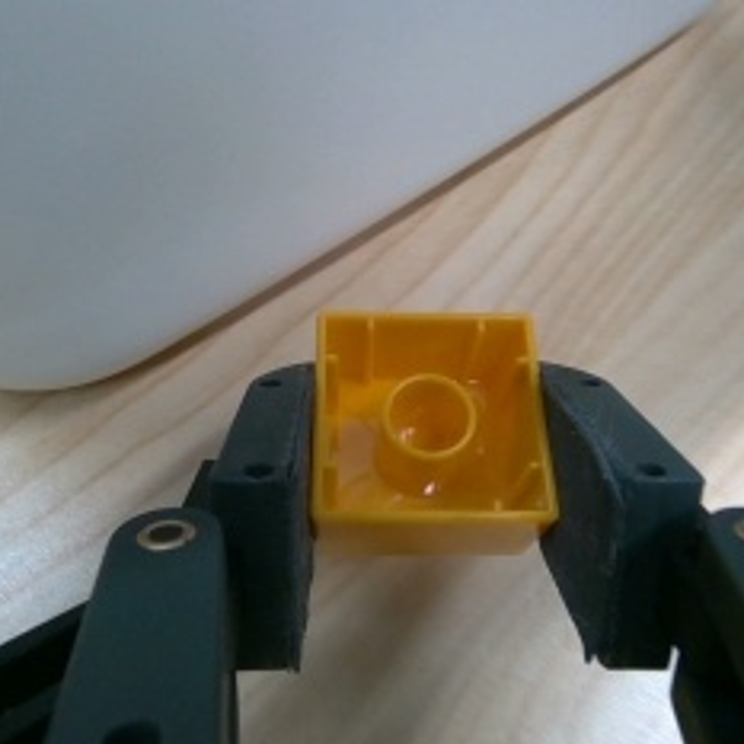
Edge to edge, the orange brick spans 3.0cm.
